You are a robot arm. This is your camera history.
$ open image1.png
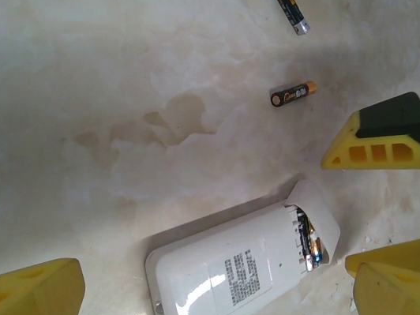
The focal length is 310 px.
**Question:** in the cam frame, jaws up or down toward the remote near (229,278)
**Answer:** Down.

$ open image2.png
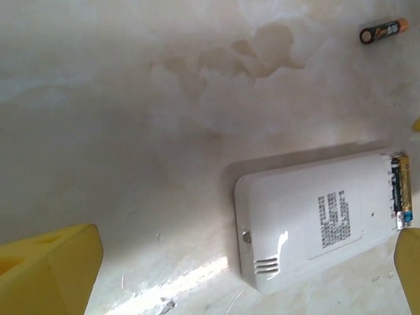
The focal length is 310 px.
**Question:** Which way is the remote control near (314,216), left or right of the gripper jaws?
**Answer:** Right.

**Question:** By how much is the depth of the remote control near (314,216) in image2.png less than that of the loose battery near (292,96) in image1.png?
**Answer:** 71 millimetres.

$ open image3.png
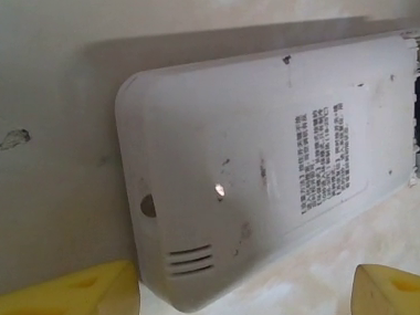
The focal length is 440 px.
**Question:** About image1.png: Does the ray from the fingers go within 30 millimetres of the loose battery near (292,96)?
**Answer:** No.

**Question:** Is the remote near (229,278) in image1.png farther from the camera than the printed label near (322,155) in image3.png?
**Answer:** Yes.

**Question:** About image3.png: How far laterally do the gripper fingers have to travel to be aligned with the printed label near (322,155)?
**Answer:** Right 19 millimetres.

